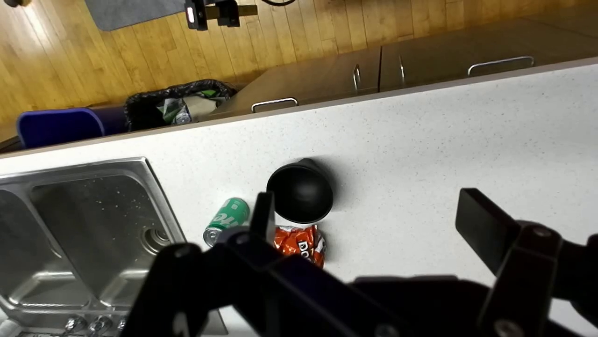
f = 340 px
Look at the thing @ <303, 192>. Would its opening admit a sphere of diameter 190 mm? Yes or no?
No.

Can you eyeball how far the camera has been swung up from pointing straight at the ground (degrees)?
31°.

